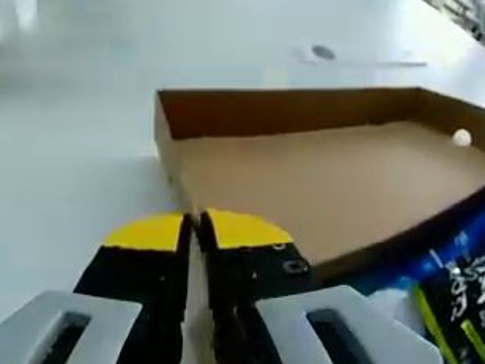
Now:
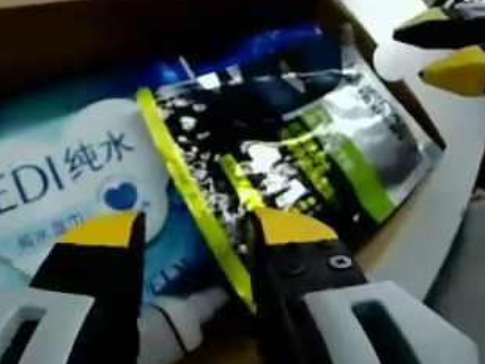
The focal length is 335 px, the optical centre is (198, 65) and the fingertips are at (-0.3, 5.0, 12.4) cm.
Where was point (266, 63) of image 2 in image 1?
[484, 242]
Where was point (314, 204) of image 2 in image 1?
out of view
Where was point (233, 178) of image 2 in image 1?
[470, 336]
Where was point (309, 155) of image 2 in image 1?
out of view
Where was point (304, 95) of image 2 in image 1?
out of view
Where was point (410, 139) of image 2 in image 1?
out of view
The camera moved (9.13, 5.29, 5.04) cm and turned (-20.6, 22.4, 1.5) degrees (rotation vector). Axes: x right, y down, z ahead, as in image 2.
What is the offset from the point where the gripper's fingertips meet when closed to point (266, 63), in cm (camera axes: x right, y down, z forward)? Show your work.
Same point in image 1: (484, 242)
Lens distortion: too large to triangulate
Depth ≈ 19.7 cm
Right of the camera = (x − centre x) × depth ÷ focal length = (266 − 198) × 19.7 ÷ 335 = 4.0 cm
Down from the camera = (y − centre y) × depth ÷ focal length = (63 − 65) × 19.7 ÷ 335 = -0.1 cm
Offset = (right, down, depth) − fingertips = (4.0, -0.1, 19.7) − (-0.3, 5.0, 12.4) = (4.3, -5.1, 7.3) cm
If I closed now, would that point be between the fingertips? no
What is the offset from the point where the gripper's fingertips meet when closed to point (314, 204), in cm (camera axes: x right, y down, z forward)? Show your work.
Same point in image 1: out of view, so can't triangulate
Depth ≈ 14.1 cm
Right of the camera ≈ 5.4 cm
Down from the camera ≈ 6.5 cm
Offset = (right, down, depth) − fingertips = (5.4, 6.5, 14.1) − (-0.3, 5.0, 12.4) = (5.7, 1.5, 1.7) cm
If I closed now, would that point be between the fingertips? no
